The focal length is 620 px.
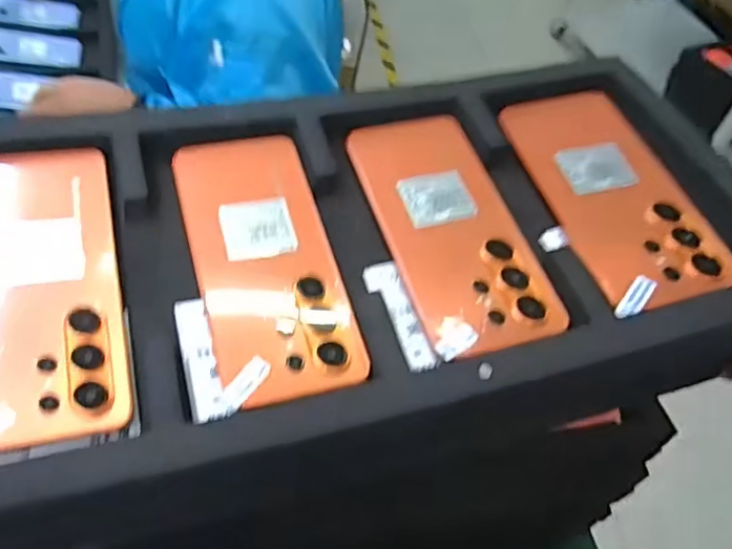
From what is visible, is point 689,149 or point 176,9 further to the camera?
point 176,9

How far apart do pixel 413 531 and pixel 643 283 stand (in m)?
0.410

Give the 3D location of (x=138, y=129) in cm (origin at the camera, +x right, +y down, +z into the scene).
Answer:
(-13.7, -8.7, 35.6)

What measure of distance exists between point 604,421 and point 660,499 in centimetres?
74.7

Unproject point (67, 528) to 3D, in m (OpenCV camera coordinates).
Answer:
(-0.187, 0.160, 0.361)

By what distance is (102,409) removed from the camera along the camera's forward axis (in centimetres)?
28.6

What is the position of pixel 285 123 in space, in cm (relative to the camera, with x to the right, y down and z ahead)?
(-5.2, -9.6, 38.8)

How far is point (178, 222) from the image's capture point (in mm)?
349

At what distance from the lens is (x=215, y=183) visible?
36.5 cm

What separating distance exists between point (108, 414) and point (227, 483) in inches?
11.56

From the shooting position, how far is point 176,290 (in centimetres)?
33.1

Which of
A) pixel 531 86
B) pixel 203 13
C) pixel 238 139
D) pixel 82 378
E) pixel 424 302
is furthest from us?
pixel 203 13

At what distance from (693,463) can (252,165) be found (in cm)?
112.0

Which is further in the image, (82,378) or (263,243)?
(263,243)

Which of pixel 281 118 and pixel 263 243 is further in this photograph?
pixel 281 118

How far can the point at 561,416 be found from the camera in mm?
606

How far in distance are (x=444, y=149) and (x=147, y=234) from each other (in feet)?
0.652

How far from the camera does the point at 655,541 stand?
1.205m

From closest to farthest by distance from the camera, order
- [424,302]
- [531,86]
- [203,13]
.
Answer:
[424,302] < [531,86] < [203,13]

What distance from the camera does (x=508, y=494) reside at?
0.655 m

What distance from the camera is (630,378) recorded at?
57.8 centimetres

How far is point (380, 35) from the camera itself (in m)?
2.580

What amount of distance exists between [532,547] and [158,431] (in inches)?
21.07
